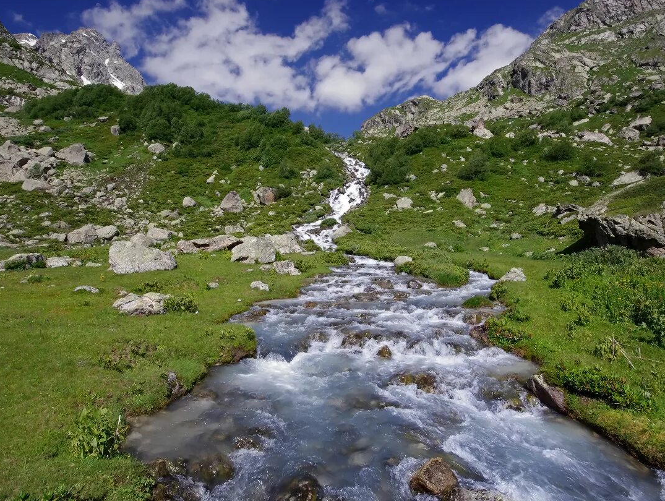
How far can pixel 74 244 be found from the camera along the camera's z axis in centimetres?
4692

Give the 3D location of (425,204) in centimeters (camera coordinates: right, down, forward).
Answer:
(1774, -874, 6665)

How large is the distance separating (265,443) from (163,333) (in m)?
10.1

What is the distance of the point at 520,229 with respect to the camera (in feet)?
168

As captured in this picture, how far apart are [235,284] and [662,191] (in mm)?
41199

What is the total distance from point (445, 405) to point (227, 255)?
31742 mm

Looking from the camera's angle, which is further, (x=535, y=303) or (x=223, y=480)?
(x=535, y=303)

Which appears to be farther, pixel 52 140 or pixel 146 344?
pixel 52 140

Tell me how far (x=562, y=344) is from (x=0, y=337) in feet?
89.4

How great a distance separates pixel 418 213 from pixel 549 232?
22173mm

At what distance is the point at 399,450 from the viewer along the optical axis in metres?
11.9

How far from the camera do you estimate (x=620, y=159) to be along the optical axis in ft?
223

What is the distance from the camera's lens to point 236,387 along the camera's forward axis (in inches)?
644

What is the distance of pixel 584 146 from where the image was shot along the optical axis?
7817cm

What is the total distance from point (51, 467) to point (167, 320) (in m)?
12.0

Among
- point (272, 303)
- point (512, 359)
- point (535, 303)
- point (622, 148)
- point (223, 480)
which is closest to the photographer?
point (223, 480)

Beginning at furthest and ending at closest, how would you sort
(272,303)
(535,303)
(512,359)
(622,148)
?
(622,148), (272,303), (535,303), (512,359)

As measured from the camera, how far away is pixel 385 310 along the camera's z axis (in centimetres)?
2575

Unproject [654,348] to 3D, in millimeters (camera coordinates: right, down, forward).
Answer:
(14891, 4537, 15724)

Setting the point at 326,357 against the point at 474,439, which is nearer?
the point at 474,439

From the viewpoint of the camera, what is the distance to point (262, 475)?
35.7 ft

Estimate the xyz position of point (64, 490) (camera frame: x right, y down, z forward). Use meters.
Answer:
(-6.04, 5.42, 8.01)

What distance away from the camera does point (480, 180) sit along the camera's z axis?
7125 cm
